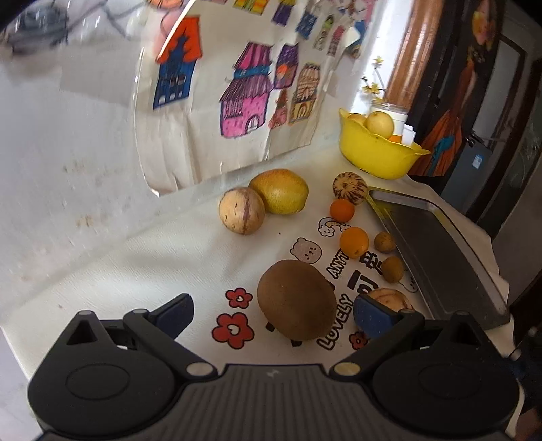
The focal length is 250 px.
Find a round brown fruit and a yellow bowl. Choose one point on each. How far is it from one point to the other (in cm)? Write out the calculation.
Round brown fruit: at (295, 300), depth: about 16.1 cm
Yellow bowl: at (376, 153), depth: about 44.1 cm
Gap in the image plane: about 27.5 cm
Depth gap = 44.1 - 16.1 = 28.0 cm
Total distance = sqrt(gap in the image plane^2 + depth gap^2) = sqrt(27.5^2 + 28.0^2) = 39.2 cm
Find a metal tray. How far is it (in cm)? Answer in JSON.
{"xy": [437, 258], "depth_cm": 32.2}
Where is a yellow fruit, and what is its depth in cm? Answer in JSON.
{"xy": [279, 192], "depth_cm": 27.4}
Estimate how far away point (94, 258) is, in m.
0.178
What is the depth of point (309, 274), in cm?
17.5
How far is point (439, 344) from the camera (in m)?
0.063
